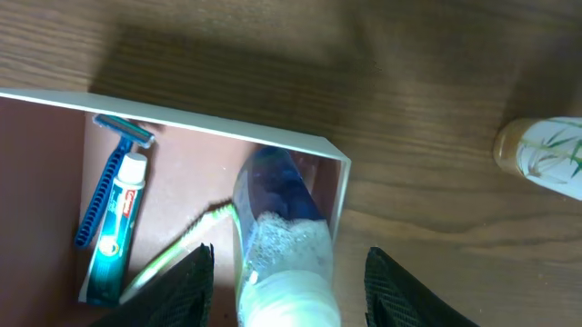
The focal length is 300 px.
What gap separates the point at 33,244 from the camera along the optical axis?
0.617 feet

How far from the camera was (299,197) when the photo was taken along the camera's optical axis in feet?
0.47

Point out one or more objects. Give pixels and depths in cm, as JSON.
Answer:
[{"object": "blue razor", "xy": [101, 185], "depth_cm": 22.3}, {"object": "small leaf-printed bottle", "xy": [541, 156], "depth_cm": 19.0}, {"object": "green toothbrush", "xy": [173, 252], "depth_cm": 24.2}, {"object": "toothpaste tube", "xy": [119, 226], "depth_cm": 21.8}]

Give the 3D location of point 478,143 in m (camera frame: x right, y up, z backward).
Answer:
(0.153, 0.015, -0.236)

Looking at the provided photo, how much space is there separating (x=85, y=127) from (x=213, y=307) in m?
0.18

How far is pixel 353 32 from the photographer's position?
0.22 metres

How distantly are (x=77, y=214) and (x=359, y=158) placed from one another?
22.8 centimetres

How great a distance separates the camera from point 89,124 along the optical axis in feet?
0.73

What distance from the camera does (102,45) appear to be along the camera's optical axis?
0.696 ft

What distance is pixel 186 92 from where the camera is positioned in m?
0.22

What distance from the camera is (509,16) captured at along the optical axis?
0.22 metres

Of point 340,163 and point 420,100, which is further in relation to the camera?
point 420,100

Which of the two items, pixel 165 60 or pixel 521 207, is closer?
pixel 165 60

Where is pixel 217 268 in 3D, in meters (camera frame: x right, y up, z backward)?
(-0.059, -0.089, -0.247)

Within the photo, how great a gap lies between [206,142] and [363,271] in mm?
171

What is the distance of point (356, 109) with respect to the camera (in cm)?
22.8

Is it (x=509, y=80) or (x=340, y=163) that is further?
(x=509, y=80)

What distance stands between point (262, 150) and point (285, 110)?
3.7cm
